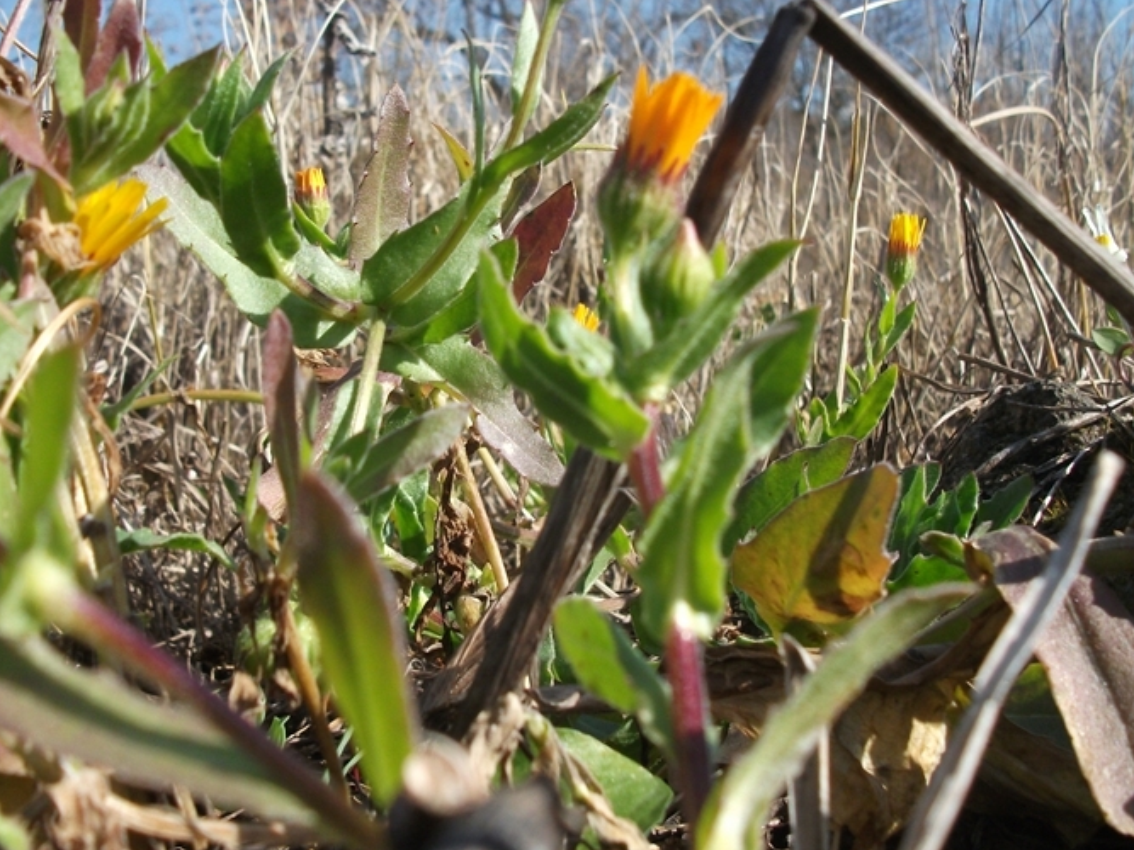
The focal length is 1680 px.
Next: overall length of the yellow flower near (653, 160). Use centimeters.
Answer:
2 cm
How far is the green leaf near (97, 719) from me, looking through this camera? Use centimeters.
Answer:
15 cm
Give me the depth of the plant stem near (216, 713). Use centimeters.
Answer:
15 cm
